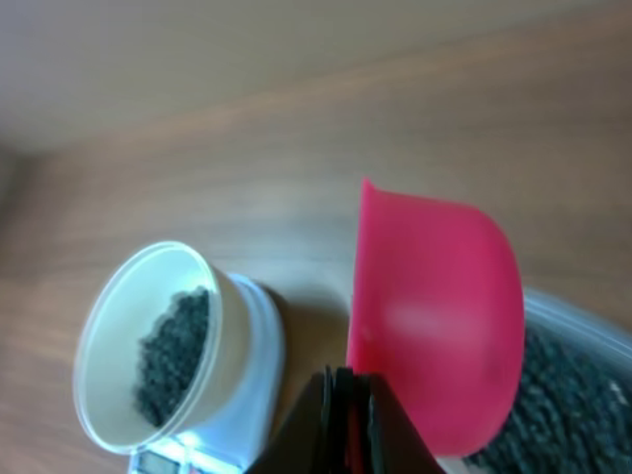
### What's the depth to the spot at (335, 270)?
Around 15.9 inches.

### Which is the far one, the spot at (369, 365) or the spot at (603, 62)?
The spot at (603, 62).

### Which one is deeper in the image, the spot at (325, 236) or the spot at (121, 211)?
The spot at (121, 211).

### What is the depth value of the spot at (121, 236)?
Around 25.3 inches.

### Along the viewing direction, how far away is the spot at (568, 281)?
Around 11.3 inches.

